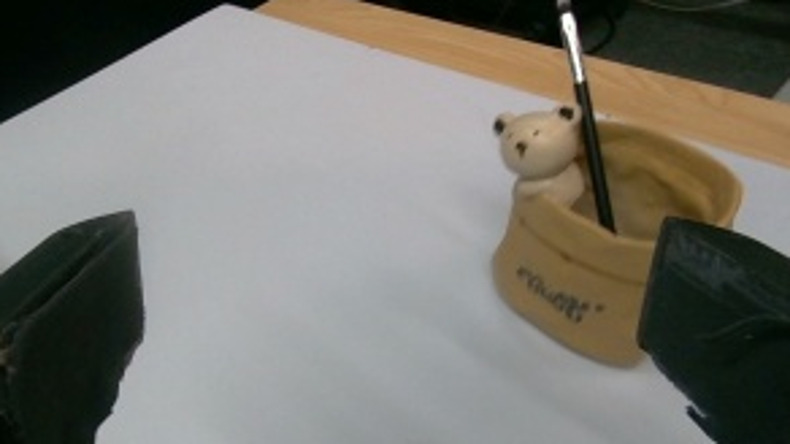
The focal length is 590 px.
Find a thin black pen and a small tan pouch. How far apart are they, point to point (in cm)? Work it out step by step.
Thin black pen: at (596, 169), depth ≈ 22.0 cm
Small tan pouch: at (569, 269), depth ≈ 22.7 cm
Difference across the image ≈ 3.9 cm
Depth difference = 22.7 - 22.0 = 0.7 cm
Straight-line distance = √(difference across the image² + depth difference²) = √(3.9² + 0.7²) = 4.0 cm
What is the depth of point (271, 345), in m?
0.287
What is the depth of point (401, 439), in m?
0.242
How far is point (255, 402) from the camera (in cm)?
26.6
